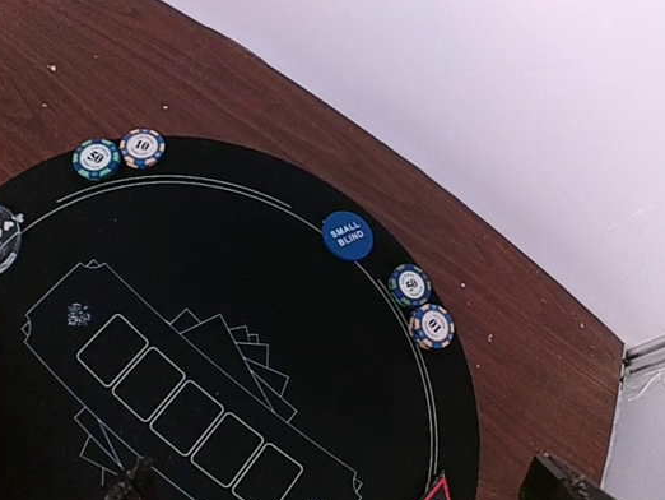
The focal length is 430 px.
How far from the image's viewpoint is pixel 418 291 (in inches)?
14.97

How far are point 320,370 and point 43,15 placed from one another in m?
0.501

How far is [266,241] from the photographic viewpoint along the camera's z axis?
356mm

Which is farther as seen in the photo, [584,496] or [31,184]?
[31,184]

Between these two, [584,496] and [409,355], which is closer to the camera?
[584,496]

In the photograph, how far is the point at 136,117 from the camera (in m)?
0.367

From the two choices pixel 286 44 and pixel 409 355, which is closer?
pixel 409 355

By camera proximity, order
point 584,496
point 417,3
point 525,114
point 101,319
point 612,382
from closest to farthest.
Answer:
point 584,496 < point 101,319 < point 417,3 < point 525,114 < point 612,382

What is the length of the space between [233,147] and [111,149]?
11.3cm

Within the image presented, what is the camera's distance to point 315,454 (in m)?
0.291

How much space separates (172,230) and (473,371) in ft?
0.954

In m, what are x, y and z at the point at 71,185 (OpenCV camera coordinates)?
(-0.216, -0.054, 0.312)

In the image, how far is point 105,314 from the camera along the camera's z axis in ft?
0.920

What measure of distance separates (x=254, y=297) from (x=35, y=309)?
0.170 metres

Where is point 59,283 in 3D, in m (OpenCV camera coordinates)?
(-0.202, 0.024, 0.276)

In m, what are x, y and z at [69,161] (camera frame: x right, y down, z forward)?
(-0.226, -0.077, 0.320)

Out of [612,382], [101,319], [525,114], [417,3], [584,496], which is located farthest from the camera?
[612,382]

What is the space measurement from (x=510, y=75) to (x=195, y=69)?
1.044ft

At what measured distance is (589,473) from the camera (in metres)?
0.368

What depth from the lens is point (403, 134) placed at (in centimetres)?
45.9

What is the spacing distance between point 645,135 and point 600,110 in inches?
1.99

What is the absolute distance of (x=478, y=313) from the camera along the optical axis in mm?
407

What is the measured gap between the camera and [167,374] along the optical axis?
0.280 m
